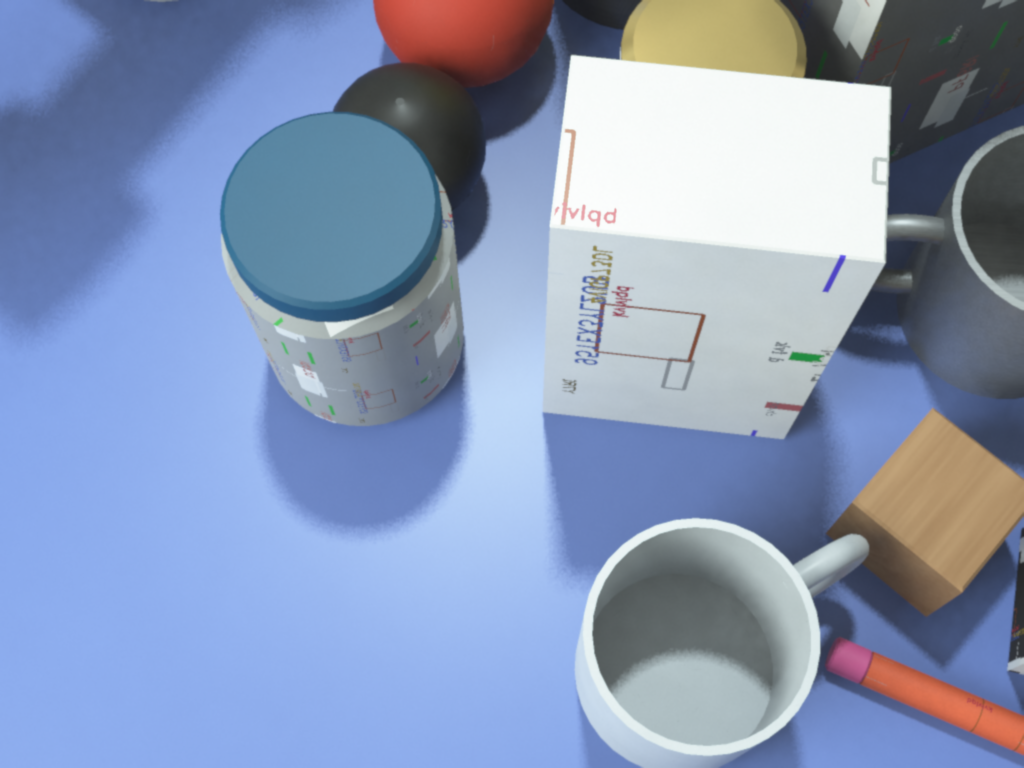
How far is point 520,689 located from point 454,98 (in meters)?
0.23

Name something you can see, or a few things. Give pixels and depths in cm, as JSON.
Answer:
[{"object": "box", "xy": [708, 241], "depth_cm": 41.0}, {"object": "jar", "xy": [345, 265], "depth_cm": 46.4}]

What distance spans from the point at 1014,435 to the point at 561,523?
190 millimetres

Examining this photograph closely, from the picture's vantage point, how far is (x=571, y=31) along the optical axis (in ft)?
2.09

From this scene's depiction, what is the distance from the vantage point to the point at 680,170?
0.42 meters

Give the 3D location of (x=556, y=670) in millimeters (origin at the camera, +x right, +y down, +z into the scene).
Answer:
(17, 111, 537)

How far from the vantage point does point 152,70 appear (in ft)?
2.07

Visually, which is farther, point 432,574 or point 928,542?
point 432,574

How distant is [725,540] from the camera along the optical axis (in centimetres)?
48.5

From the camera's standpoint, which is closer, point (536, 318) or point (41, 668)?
point (41, 668)

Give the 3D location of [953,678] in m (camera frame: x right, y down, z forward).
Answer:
(0.170, 0.114, 0.535)

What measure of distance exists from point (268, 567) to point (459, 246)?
0.522 ft

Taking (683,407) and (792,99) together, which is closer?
(792,99)

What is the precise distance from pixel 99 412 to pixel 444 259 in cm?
18.1

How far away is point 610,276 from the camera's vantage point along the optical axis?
44.0 cm

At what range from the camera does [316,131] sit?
1.580ft

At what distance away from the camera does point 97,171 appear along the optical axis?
613mm

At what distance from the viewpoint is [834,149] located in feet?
1.38
